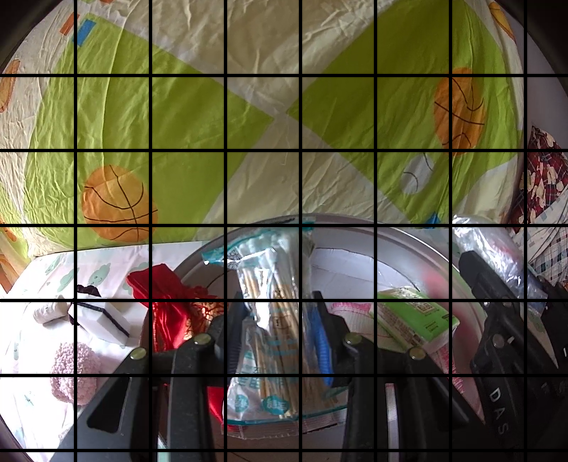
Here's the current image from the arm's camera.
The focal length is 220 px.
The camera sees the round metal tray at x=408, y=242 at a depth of 8 in.
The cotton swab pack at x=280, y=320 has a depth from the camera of 4 in.
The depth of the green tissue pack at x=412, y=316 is 5 in.
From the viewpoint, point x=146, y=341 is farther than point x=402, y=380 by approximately 2 in.
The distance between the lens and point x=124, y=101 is 7 in.
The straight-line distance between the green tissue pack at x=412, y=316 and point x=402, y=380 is 3 in.
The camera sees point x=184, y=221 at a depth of 12 in.
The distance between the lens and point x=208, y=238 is 13 in.
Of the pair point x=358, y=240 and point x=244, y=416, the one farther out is point x=358, y=240.
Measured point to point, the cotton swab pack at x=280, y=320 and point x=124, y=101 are 11 in apart.
